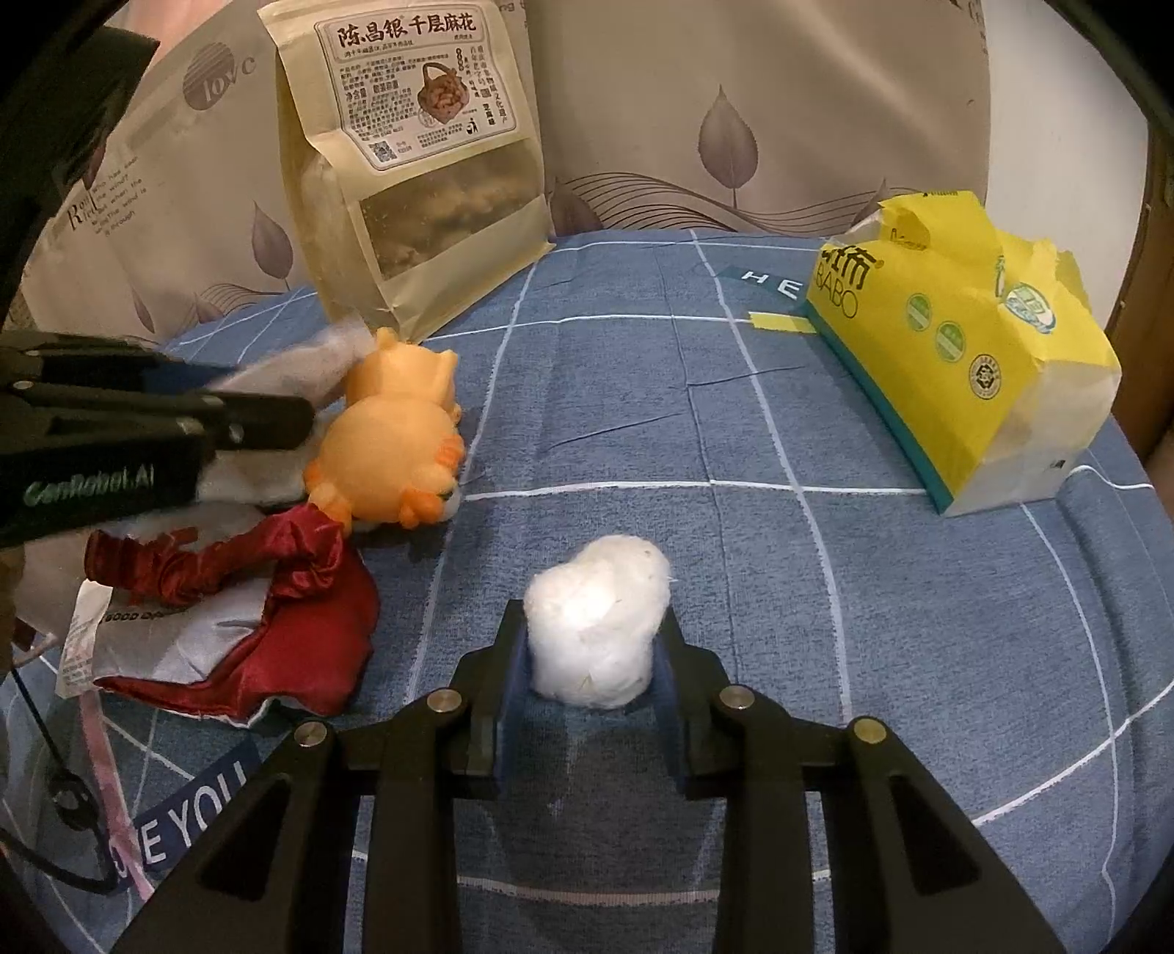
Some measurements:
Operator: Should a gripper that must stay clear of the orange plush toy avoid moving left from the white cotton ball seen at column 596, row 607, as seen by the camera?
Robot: Yes.
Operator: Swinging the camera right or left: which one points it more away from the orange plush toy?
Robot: Right.
